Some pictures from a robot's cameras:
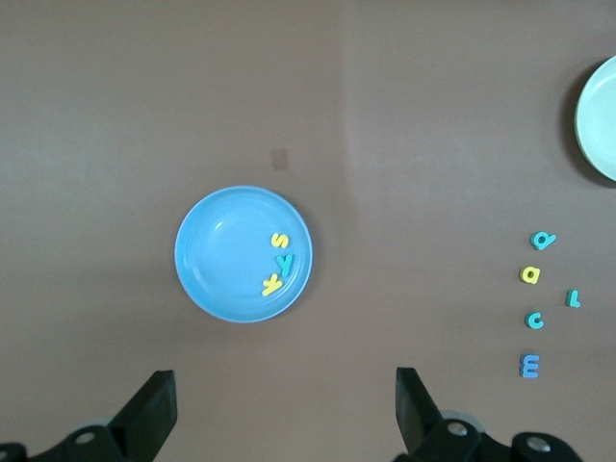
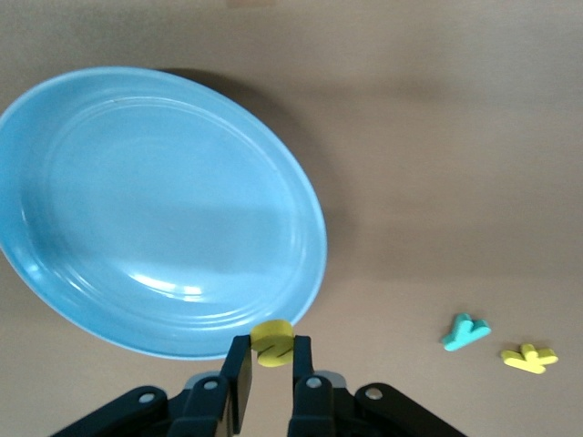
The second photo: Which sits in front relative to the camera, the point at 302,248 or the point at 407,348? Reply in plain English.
Comparing the point at 302,248 and the point at 407,348, the smaller distance from the camera belongs to the point at 302,248.
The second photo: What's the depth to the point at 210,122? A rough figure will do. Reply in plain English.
Measured from the camera, the point at 210,122 is 19 cm away.
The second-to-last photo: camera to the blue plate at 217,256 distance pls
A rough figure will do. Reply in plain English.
In camera coordinates, the blue plate at 217,256 has a depth of 56 cm.
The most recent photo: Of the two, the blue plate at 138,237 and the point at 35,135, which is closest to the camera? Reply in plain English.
For the blue plate at 138,237 versus the point at 35,135, closer to the camera is the point at 35,135.
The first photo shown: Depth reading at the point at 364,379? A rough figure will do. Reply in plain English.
As far as I can tell, the point at 364,379 is 58 cm from the camera.
